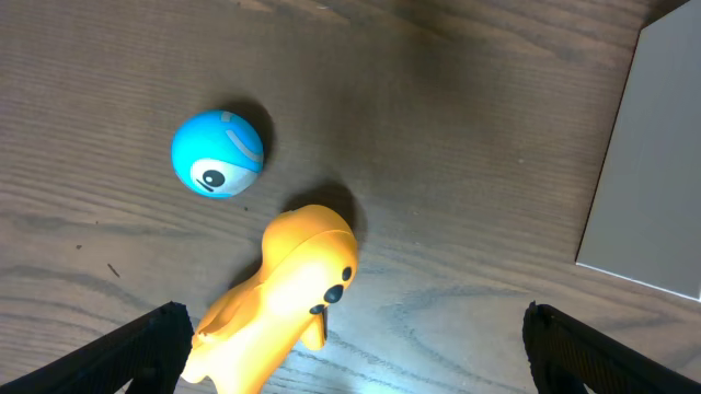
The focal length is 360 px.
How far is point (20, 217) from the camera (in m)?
0.28
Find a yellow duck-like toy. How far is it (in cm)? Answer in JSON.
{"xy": [266, 315], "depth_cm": 20.9}
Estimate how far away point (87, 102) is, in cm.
27.8
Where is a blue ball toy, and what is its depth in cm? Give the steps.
Location: (217, 146)
Edge pixels: (185, 122), (248, 185)
Size in pixels = √((248 - 185)² + (185 - 122)²) = 89 px
Actual size ≈ 5.5 cm
Distance = focal length · actual size / size in pixels = 360 · 5.5 / 89 = 22.2 cm
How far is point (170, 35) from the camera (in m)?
0.28
